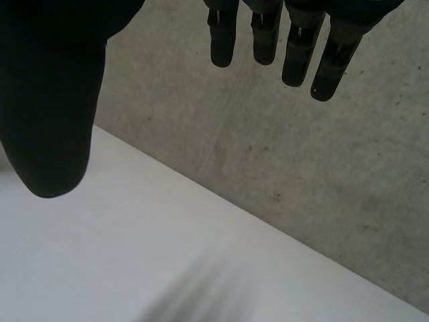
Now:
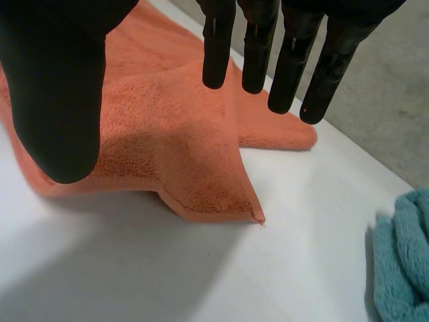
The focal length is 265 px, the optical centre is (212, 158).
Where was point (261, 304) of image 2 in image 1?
out of view
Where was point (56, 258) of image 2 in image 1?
out of view
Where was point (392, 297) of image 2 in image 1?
out of view
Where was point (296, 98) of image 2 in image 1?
[265, 223]
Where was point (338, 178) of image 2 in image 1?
out of view
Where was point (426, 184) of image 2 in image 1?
[413, 295]
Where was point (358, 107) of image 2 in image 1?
[325, 225]
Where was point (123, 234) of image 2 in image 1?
out of view
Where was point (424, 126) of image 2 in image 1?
[389, 237]
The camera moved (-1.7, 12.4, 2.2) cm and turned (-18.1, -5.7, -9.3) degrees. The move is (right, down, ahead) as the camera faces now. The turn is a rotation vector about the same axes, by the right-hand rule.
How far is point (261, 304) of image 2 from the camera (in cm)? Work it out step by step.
Match in image 1: out of view, so can't triangulate
Depth by eye ≈ 16.7 cm
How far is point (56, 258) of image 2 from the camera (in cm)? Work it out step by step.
Match in image 1: out of view, so can't triangulate
Depth by eye ≈ 12.9 cm
